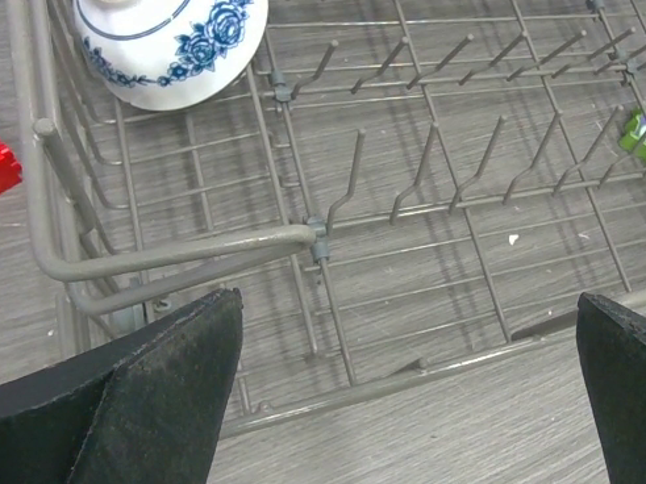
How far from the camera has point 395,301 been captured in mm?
396

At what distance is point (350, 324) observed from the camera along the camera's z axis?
0.39 meters

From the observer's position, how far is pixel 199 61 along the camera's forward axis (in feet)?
1.09

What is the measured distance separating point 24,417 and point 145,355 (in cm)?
3.0

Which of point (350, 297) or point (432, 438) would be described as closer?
point (432, 438)

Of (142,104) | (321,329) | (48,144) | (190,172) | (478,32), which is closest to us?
(48,144)

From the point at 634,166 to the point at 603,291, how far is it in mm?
129

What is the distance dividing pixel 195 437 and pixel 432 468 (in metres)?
0.28

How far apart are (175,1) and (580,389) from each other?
36.2 cm

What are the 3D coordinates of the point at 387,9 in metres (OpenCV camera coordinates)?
(0.056, -0.200, 0.486)

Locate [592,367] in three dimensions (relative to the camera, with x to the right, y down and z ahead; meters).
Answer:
(0.064, 0.030, 0.127)

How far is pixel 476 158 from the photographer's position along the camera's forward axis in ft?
1.47

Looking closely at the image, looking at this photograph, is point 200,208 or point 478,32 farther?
point 478,32

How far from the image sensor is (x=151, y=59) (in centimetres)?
32.9

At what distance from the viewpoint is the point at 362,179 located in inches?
16.81

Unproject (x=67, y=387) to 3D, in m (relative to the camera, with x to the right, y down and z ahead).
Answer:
(-0.037, 0.021, 0.090)

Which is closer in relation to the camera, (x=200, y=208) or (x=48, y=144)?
(x=48, y=144)

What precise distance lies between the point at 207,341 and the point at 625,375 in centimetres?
8.9

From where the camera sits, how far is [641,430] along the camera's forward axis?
0.10 metres

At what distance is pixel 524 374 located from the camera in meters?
0.39

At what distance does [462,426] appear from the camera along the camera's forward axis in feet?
1.22

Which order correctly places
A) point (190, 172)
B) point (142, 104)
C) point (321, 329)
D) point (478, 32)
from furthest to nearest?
point (478, 32) → point (190, 172) → point (321, 329) → point (142, 104)

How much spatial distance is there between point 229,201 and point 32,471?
33.7 cm
